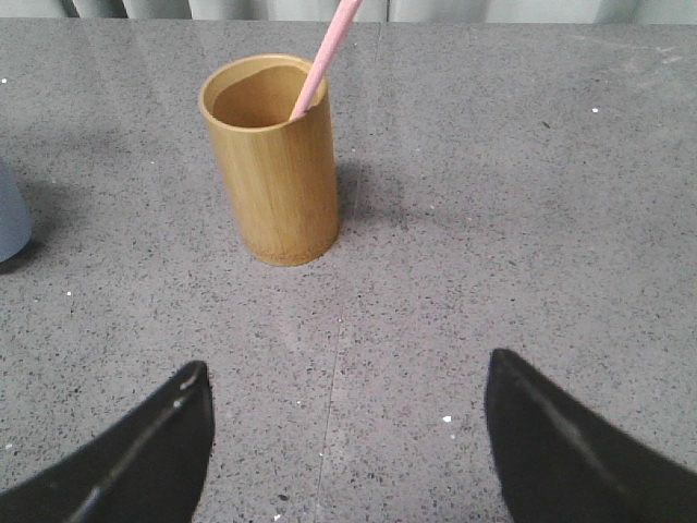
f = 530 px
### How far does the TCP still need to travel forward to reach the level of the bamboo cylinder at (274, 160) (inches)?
8.7

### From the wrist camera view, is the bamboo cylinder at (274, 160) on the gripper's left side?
Yes.

